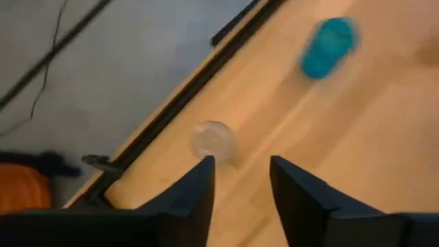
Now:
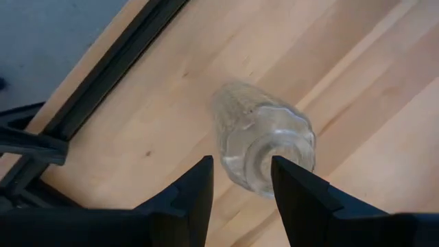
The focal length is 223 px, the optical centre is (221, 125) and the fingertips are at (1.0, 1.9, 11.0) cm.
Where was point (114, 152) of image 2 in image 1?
[147, 178]
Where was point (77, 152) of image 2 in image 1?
[127, 177]
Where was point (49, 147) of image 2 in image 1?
[116, 167]
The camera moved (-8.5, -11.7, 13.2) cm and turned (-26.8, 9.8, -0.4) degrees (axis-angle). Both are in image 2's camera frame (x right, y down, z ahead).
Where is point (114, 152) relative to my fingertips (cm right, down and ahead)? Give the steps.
Same point in image 1: (147, 178)
Lens distortion: small
Corrected for the turn = (147, 178) rotated by (26.8, -9.8, 0.4) degrees = (101, 71)
Shift in y = 71 - 152 = -81 px
Pixels from centre = 71 - 125 = -54 px
Depth = (focal length * move down - pixels from centre * move ahead) / shift = (223 * (-11.7) - (-54) * 13.2) / (-81) = (-2609.1 - (-712.8)) / (-81) = -1896.3 / (-81) = 23.4 cm
Right of the camera = (x - centre x) * depth / focal length = (114 - 221) * 23.4 / 223 = -11.2 cm
Down from the camera = (y - centre y) * depth / focal length = (152 - 125) * 23.4 / 223 = 2.8 cm
Offset = (right, down, depth) - fingertips = (-11.2, 2.8, 23.4) - (1.0, 1.9, 11.0) = (-12.2, 0.9, 12.4) cm
Between the fingers? no
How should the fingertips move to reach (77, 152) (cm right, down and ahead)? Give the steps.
Same point in image 1: (127, 177)
Lens distortion: small
Corrected for the turn = (127, 177) rotated by (26.8, -9.8, 0.4) degrees = (77, 69)
Shift in y = 69 - 152 = -83 px
Pixels from centre = 69 - 125 = -56 px
Depth = (focal length * move down - pixels from centre * move ahead) / shift = (223 * (-11.7) - (-56) * 13.2) / (-83) = (-2609.1 - (-739.2)) / (-83) = -1869.9 / (-83) = 22.5 cm
Right of the camera ≈ -14.7 cm
Down from the camera ≈ 2.7 cm
Offset = (right, down, depth) - fingertips = (-14.7, 2.7, 22.5) - (1.0, 1.9, 11.0) = (-15.7, 0.8, 11.5) cm
Between the fingers? no
